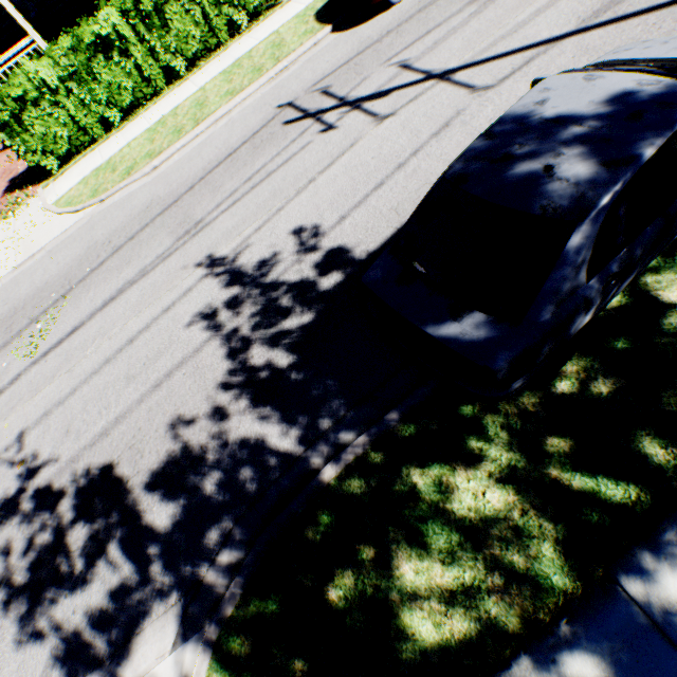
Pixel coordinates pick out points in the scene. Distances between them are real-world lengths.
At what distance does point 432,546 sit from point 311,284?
365 cm

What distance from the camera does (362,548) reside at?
329cm

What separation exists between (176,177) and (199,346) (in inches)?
201

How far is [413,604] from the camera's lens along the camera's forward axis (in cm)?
297

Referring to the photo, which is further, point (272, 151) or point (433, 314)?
point (272, 151)

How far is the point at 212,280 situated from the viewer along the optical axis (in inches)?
234

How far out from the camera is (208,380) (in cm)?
497

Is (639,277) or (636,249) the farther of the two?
(639,277)

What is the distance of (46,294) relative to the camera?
24.8 feet

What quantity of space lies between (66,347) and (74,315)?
75 cm

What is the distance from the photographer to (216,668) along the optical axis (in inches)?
127

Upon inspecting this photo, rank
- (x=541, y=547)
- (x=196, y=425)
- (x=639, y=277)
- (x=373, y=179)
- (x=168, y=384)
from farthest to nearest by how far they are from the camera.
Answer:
(x=373, y=179) > (x=168, y=384) > (x=196, y=425) > (x=639, y=277) > (x=541, y=547)

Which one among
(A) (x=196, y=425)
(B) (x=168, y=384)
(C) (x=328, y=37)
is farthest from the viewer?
(C) (x=328, y=37)

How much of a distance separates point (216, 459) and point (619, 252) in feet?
15.4

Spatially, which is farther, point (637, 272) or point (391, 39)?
point (391, 39)

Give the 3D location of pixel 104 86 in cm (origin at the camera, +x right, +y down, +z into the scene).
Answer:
(-680, -733, 983)

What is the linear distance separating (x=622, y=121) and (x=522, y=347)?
1914 millimetres

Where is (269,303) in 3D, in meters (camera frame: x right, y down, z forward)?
(-1.08, -0.55, 5.27)

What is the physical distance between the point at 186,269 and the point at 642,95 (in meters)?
6.42

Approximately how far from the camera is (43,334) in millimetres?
6852

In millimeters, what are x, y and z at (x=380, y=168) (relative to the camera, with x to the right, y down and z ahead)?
(718, -2919, 5820)

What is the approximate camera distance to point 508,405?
343cm

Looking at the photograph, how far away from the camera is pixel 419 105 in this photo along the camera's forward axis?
6.25 metres
